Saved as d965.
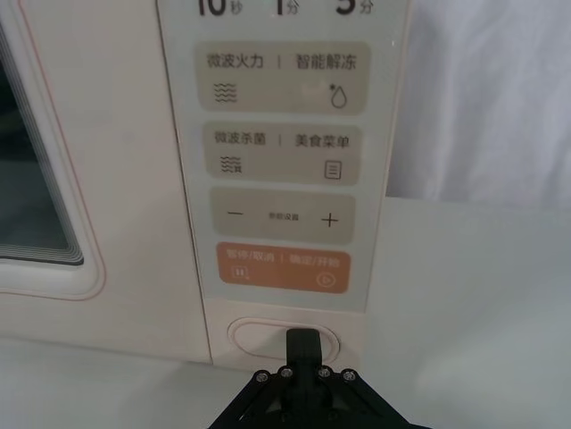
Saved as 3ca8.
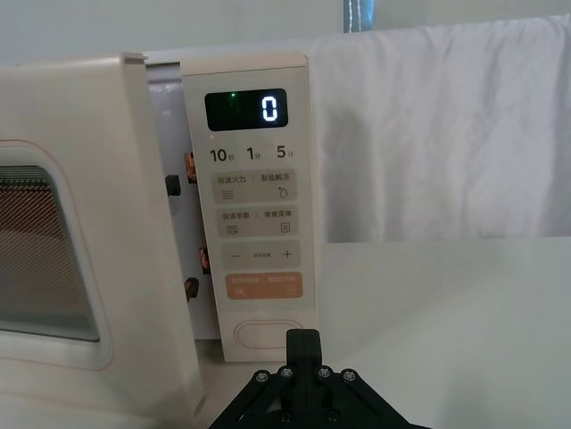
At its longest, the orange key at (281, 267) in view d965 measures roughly 5.8 centimeters.
